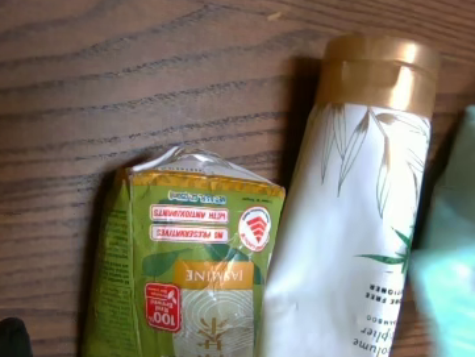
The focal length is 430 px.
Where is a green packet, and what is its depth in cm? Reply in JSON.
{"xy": [191, 206], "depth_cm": 13.1}
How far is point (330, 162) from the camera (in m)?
0.163
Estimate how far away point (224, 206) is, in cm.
13.4
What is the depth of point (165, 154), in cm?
17.0
